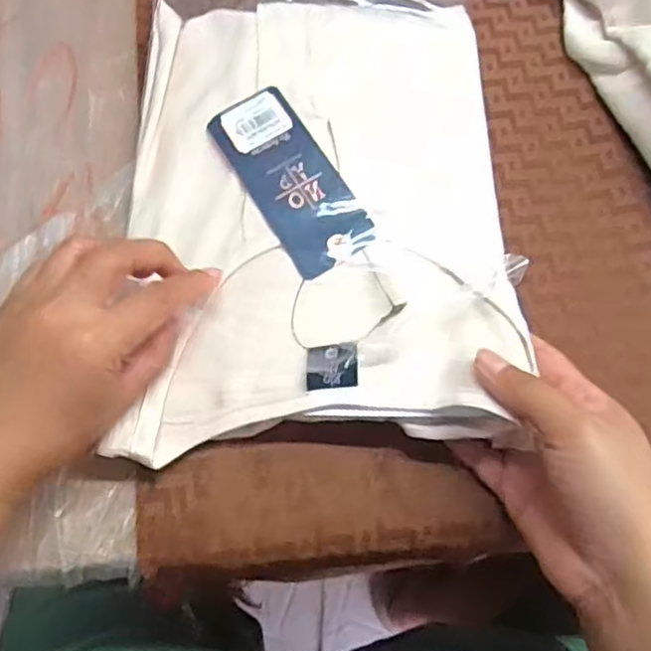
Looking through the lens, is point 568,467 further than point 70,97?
No

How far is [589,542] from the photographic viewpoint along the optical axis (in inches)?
10.69

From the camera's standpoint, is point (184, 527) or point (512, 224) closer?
point (184, 527)

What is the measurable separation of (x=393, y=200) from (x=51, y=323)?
0.188 m

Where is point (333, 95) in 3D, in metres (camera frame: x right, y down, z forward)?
(0.005, -0.134, 0.390)

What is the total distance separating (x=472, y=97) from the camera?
404 millimetres

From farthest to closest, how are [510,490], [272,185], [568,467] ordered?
[272,185]
[510,490]
[568,467]

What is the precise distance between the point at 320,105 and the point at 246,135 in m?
0.046

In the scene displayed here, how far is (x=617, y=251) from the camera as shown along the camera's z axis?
404 mm

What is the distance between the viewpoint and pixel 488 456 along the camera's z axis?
0.341 m

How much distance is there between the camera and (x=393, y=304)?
1.121 feet

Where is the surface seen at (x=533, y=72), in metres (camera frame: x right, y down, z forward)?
(0.140, -0.171, 0.455)

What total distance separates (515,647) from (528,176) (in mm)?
281

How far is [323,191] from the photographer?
14.42 inches

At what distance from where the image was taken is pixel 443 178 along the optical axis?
1.243ft

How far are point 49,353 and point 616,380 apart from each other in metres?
0.289

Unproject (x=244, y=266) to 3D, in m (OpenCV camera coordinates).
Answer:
(-0.043, -0.032, 0.361)

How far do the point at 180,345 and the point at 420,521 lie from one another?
15.0cm

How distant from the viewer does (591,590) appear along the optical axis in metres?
0.275

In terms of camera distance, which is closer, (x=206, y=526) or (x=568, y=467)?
(x=568, y=467)

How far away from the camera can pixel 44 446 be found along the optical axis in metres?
0.292

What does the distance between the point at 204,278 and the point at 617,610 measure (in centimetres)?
22.9

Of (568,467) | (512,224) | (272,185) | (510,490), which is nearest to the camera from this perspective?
(568,467)
